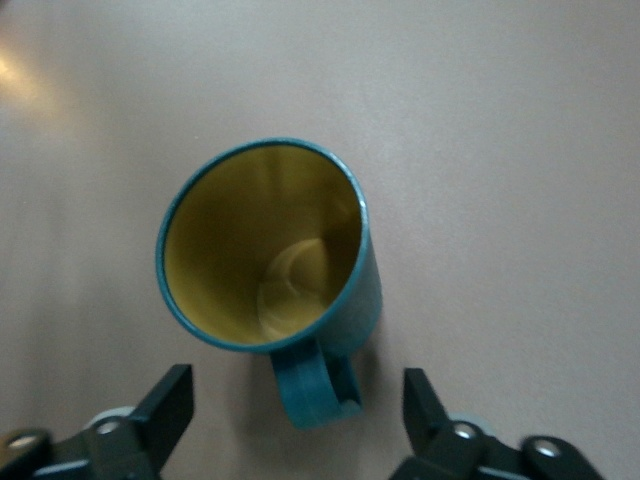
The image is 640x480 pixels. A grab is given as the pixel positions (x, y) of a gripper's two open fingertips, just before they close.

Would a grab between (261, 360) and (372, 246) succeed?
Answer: Yes

